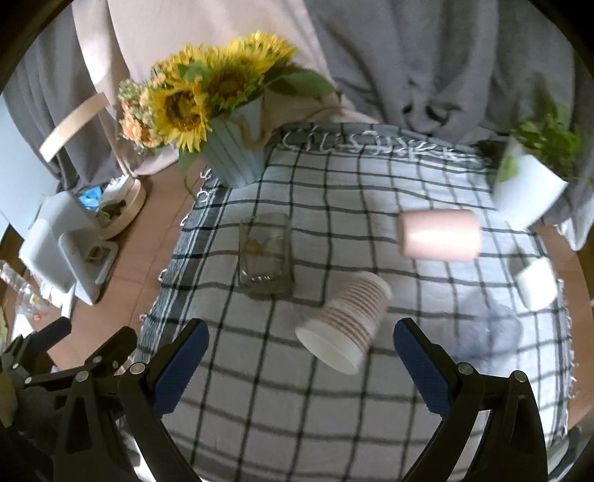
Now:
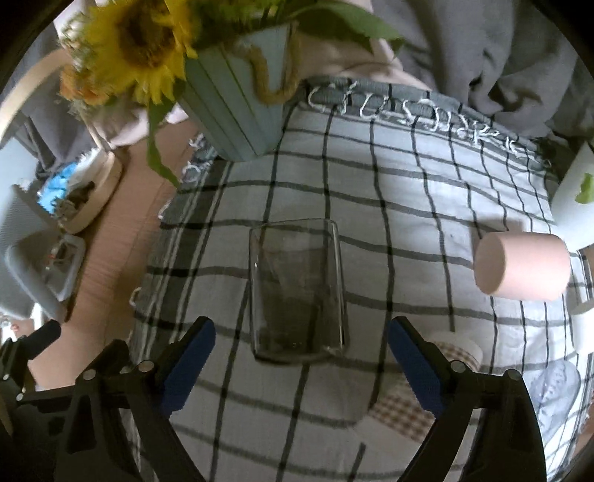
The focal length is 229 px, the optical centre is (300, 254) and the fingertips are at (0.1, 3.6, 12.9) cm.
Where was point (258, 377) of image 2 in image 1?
[243, 312]
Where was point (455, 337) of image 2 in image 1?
[368, 275]
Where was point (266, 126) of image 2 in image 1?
[253, 164]
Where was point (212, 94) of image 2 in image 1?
[218, 145]
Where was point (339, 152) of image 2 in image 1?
[301, 178]
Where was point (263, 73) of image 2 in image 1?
[247, 131]
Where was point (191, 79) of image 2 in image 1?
[208, 140]
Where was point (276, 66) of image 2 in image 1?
[256, 125]
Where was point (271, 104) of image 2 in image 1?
[255, 149]
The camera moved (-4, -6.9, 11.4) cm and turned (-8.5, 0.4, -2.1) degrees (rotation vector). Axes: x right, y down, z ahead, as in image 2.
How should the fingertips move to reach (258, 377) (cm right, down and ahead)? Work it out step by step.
Same point in image 1: (243, 312)
Lens distortion: too large to triangulate
Depth ≈ 16.2 cm
Right of the camera ≈ -3.4 cm
Down from the camera ≈ 9.8 cm
Offset = (right, down, depth) - fingertips = (-3.4, 9.8, 16.2) - (0.1, 3.6, 12.9) = (-3.5, 6.2, 3.3) cm
Between the fingers? no
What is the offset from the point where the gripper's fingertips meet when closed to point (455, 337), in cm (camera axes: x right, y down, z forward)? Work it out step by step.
Same point in image 1: (368, 275)
Lens distortion: too large to triangulate
Depth ≈ 12.2 cm
Right of the camera ≈ 10.5 cm
Down from the camera ≈ 5.6 cm
Offset = (right, down, depth) - fingertips = (10.5, 5.6, 12.2) - (0.1, 3.6, 12.9) = (10.4, 2.0, -0.7) cm
Between the fingers? no
